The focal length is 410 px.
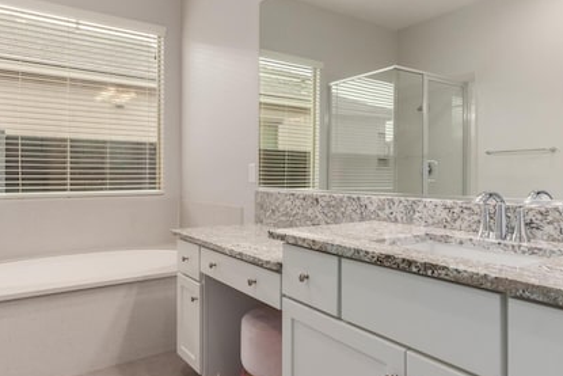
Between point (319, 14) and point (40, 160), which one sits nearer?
point (319, 14)

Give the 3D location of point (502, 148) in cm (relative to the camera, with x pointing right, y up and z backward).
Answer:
(72, 13, -133)

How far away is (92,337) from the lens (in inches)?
89.9

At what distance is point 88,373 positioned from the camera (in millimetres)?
2256

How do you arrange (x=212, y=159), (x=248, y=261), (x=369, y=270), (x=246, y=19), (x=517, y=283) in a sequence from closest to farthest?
(x=517, y=283), (x=369, y=270), (x=248, y=261), (x=246, y=19), (x=212, y=159)

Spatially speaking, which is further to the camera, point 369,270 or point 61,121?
point 61,121

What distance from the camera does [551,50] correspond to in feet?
3.95

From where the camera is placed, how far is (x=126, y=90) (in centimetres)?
324

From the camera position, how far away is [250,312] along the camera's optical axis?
1.85 metres

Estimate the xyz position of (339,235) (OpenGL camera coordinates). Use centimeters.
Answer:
(18, -14, -127)

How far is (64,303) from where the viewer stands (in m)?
2.20

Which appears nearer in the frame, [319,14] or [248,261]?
[248,261]

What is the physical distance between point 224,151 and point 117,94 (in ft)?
3.66

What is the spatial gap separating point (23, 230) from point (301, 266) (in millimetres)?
2432

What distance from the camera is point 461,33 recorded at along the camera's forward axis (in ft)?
4.69

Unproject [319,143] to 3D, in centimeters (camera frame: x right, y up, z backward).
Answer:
(19, 23, -210)

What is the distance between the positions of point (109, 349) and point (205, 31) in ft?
7.23

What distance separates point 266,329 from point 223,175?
134 centimetres

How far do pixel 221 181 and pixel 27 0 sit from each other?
72.2 inches

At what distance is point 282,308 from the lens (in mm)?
1375

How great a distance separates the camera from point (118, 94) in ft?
10.5

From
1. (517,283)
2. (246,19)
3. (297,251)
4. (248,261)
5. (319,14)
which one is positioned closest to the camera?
(517,283)

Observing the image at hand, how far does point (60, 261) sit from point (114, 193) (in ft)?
2.01
